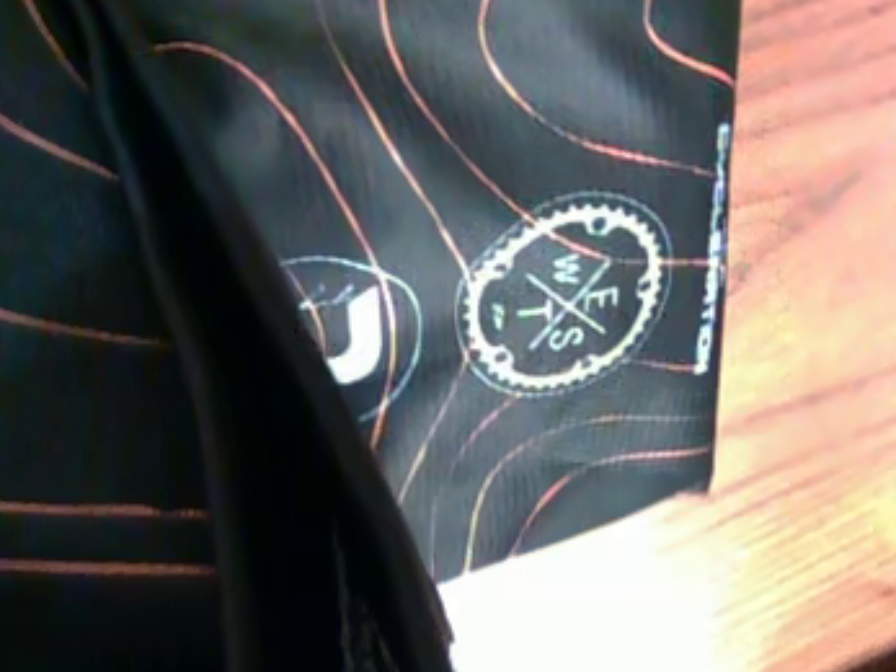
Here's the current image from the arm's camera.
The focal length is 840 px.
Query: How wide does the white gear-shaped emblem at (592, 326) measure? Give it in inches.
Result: 1.8 inches
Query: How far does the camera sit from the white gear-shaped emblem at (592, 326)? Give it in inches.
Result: 6.9 inches
